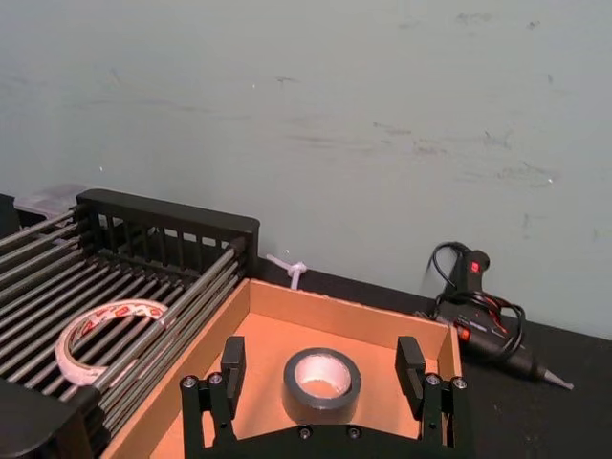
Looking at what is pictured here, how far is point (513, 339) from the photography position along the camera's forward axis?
0.32 m

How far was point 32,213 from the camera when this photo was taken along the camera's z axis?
0.47m

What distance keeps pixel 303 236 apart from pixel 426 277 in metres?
0.15

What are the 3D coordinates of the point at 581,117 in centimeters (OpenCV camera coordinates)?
(24.2, -10.4, 33.0)

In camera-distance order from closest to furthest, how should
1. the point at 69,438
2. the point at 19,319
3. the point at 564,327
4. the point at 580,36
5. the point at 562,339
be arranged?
the point at 69,438, the point at 580,36, the point at 19,319, the point at 562,339, the point at 564,327

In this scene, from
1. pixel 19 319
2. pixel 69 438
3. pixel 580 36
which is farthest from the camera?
pixel 19 319

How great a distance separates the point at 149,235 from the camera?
51.1 centimetres

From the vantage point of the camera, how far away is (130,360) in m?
0.23

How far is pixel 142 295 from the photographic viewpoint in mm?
386

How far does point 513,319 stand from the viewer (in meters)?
0.41

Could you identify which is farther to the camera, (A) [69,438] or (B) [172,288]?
(B) [172,288]

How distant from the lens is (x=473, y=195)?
0.39 metres

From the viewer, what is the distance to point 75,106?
506 mm

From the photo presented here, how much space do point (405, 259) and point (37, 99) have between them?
546 mm

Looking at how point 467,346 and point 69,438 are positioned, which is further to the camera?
point 467,346

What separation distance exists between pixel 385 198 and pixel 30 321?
1.199ft

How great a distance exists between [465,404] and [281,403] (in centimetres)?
17.7

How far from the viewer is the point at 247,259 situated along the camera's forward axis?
1.221ft

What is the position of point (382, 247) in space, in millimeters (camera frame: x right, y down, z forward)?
(86, 14, 441)

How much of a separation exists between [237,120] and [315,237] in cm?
16.5

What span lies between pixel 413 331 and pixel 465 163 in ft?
0.57

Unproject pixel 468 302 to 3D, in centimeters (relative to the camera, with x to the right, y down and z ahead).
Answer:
(14.9, 6.3, 34.9)
